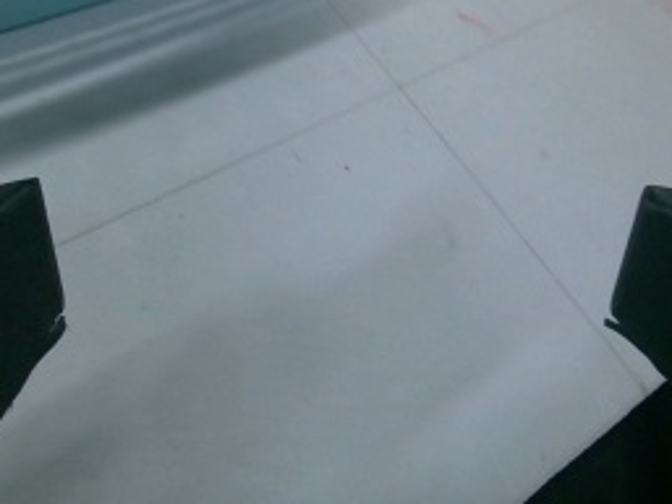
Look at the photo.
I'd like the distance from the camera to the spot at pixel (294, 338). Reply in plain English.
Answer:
In this image, the depth of the spot at pixel (294, 338) is roughly 13.8cm.
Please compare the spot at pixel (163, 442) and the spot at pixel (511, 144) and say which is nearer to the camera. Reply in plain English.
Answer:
Of the spot at pixel (163, 442) and the spot at pixel (511, 144), the lower depth value goes to the spot at pixel (163, 442).
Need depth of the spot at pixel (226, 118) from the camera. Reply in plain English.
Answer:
The depth of the spot at pixel (226, 118) is 16.0cm.
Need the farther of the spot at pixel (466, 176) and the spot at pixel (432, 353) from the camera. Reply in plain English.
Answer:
Between the spot at pixel (466, 176) and the spot at pixel (432, 353), the greater distance from the camera belongs to the spot at pixel (466, 176).
